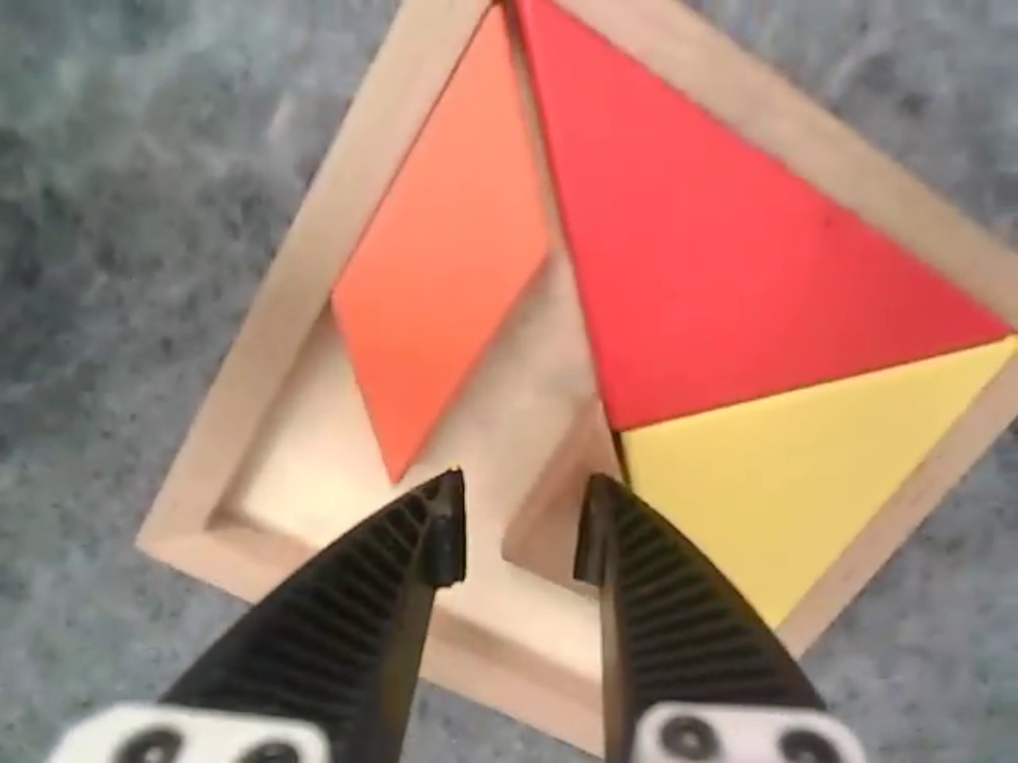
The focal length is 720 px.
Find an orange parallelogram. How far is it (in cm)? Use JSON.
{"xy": [435, 296], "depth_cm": 11.3}
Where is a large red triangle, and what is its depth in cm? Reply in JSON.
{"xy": [716, 239], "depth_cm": 11.1}
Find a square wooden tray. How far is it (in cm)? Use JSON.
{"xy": [285, 367], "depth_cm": 11.9}
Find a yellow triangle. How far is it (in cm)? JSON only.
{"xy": [780, 477], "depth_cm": 12.6}
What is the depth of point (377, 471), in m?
0.131
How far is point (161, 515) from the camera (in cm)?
12.5
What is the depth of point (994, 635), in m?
0.150
